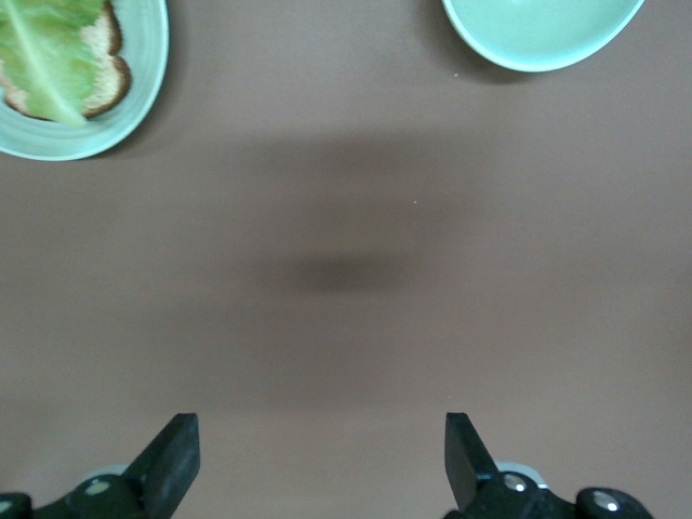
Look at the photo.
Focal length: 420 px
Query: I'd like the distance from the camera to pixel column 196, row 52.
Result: 308 mm
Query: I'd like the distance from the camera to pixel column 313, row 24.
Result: 301 mm
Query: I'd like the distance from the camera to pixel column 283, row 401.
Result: 430 mm
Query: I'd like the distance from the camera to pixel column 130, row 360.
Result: 411 mm
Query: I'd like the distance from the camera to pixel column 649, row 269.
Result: 378 mm
